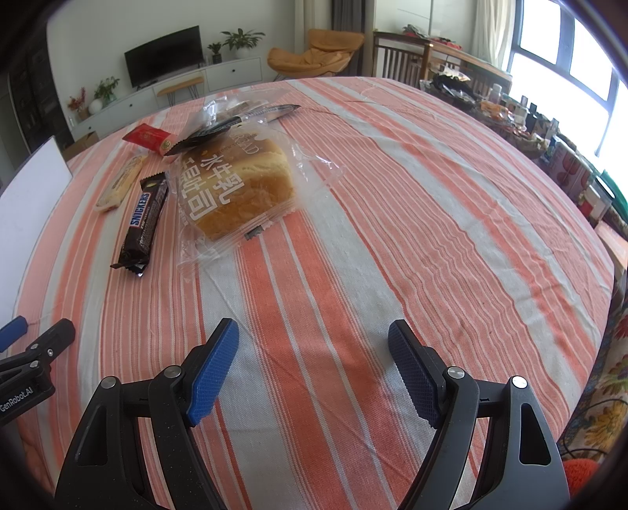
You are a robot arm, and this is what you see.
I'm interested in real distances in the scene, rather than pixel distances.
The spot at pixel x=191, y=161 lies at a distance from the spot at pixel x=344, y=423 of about 18 cm.
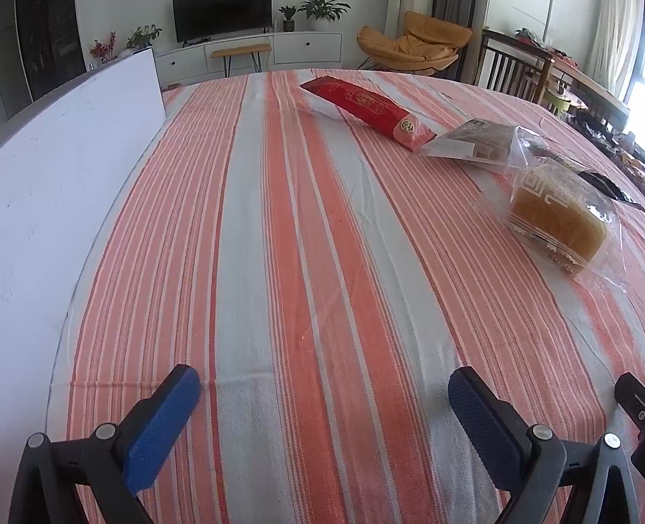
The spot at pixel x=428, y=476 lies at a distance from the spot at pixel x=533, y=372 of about 8 cm.
